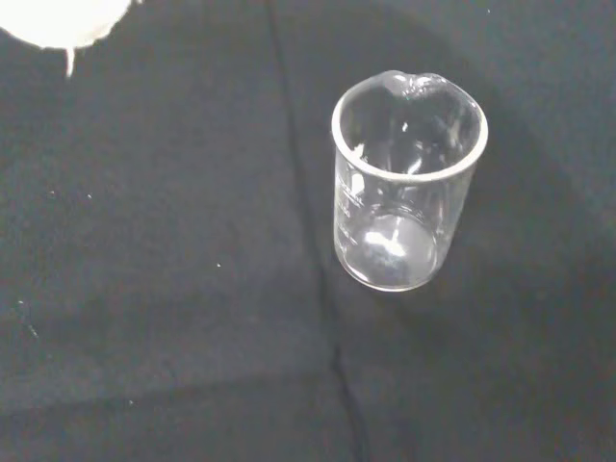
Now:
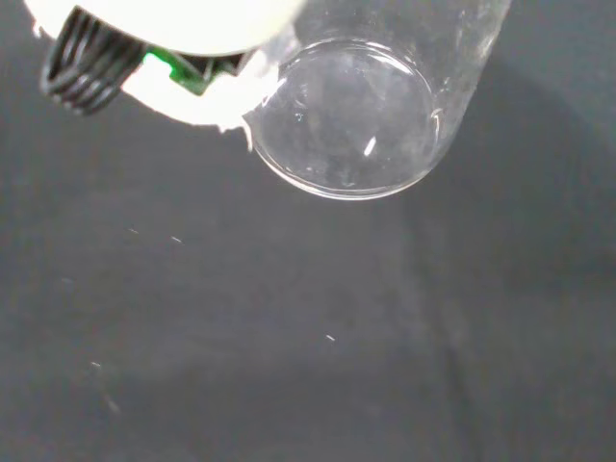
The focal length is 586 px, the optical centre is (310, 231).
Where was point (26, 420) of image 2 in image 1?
out of view
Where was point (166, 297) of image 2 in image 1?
[79, 243]
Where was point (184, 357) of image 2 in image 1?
[95, 289]
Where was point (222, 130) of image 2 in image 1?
hidden
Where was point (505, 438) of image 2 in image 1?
[361, 331]
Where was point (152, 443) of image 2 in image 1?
[68, 357]
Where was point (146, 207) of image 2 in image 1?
[63, 169]
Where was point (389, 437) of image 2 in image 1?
[264, 338]
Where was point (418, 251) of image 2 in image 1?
[299, 186]
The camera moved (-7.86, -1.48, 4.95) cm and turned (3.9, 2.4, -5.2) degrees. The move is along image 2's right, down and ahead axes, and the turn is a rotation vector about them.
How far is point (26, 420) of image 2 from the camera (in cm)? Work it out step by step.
In image 1: out of view, so can't triangulate
Depth ≈ 24.8 cm
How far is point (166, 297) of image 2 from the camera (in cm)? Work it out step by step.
In image 1: (79, 243)
Lens distortion: small
With the camera's turn undone = (79, 243) rotated by (-3.9, -2.4, 5.2) degrees = (48, 261)
Disparity in x = 48 - 166 = -118 px
Pixels from centre = 48 - 310 = -262 px
Depth = (focal length * move right - pixels from centre * move ahead) / disparity = (586 * (-7.86) - (-262) * 4.95) / (-118) = (-4605.96 - (-1296.9)) / (-118) = -3309.06 / (-118) = 28.0 cm
